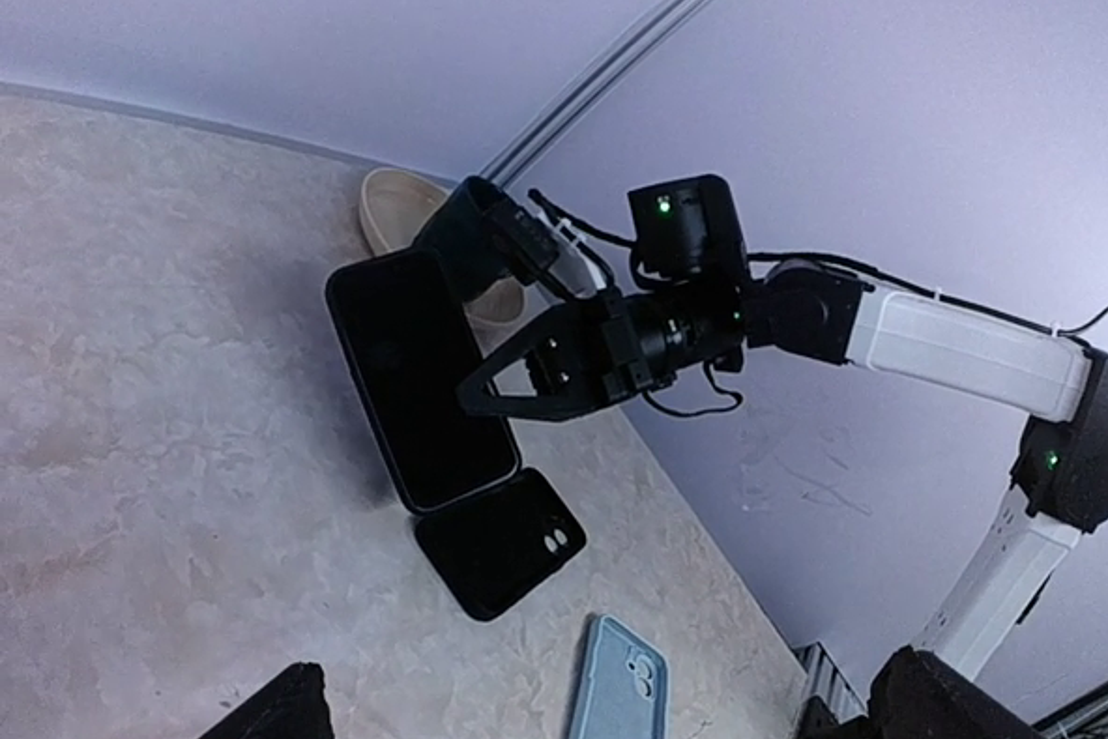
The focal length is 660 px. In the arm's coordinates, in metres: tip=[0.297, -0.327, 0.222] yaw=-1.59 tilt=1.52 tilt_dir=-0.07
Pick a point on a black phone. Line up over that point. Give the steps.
Black phone: pixel (496, 543)
Where the gripper would land: below the picture
Error right in the picture ≈ 0.108 m
Error up in the picture ≈ 0.261 m
Picture right, in the arm's axes = (cos(yaw), sin(yaw)) = (cos(-1.59), sin(-1.59)) = (-0.019, -1.000)
Picture up, in the arm's axes = (-sin(yaw), cos(yaw)) = (1.000, -0.019)
Move = error right × picture right + error up × picture up = 0.108 × (-0.019, -1.000) + 0.261 × (1.000, -0.019) = (0.259, -0.113) m
Goal = tip + move = (0.297, -0.327) + (0.259, -0.113) = (0.556, -0.440) m
Length of the move = √(0.259² + (-0.113)²) = 0.283 m
Lined up already (within 0.02 m)? 0.283 ≥ 0.02, so no
